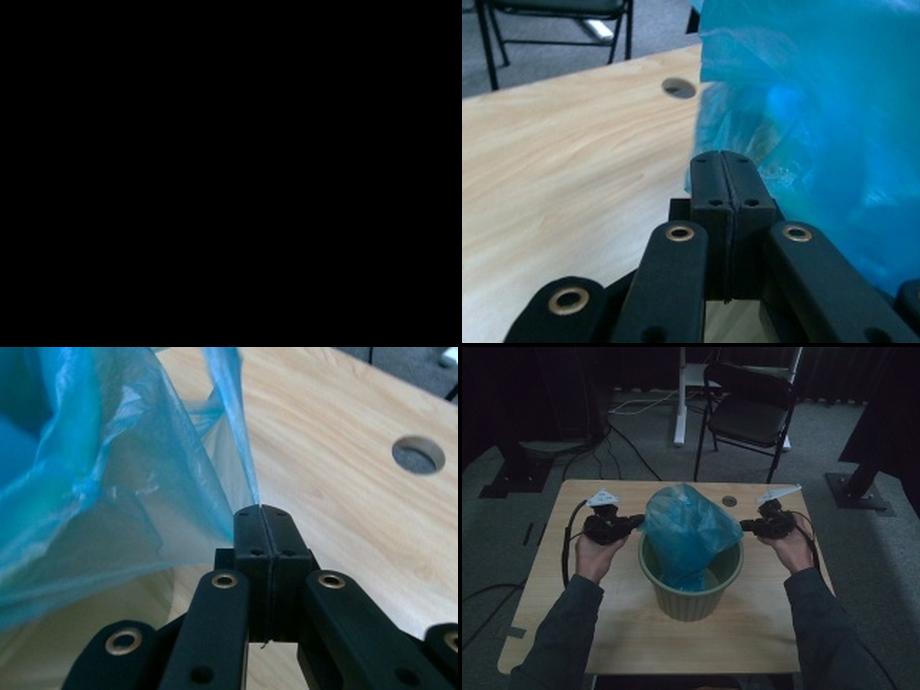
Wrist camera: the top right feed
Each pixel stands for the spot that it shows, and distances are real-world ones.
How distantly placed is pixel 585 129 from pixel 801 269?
0.354m

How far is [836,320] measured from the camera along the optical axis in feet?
0.166

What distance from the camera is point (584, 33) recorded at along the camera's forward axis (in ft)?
5.300

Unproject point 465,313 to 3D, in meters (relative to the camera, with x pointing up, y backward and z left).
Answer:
(-0.101, -0.237, 0.161)

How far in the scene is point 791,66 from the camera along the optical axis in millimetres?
129

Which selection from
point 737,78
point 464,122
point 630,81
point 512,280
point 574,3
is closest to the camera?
point 737,78

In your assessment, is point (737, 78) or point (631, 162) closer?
point (737, 78)

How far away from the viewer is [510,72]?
1343mm

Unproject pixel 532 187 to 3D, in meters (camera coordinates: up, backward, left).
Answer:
(-0.015, -0.317, 0.150)

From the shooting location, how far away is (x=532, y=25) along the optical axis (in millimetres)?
1561

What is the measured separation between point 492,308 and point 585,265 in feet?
0.232

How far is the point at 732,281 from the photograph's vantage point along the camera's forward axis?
8.4 cm

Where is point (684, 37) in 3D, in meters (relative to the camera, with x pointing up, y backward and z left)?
(0.736, -1.852, 0.035)

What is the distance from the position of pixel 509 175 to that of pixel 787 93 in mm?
284

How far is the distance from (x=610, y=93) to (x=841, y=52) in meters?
0.359

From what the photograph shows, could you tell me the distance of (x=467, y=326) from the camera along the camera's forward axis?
232 mm

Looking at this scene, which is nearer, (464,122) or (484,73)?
(464,122)

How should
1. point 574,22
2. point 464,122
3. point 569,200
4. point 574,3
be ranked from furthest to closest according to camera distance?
point 574,22, point 574,3, point 464,122, point 569,200

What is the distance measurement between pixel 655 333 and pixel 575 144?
0.339 metres

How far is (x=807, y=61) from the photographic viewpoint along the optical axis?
0.125 meters

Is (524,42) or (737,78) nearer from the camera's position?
(737,78)

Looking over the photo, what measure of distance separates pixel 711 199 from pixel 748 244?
0.014 meters

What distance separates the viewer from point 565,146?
0.358 m
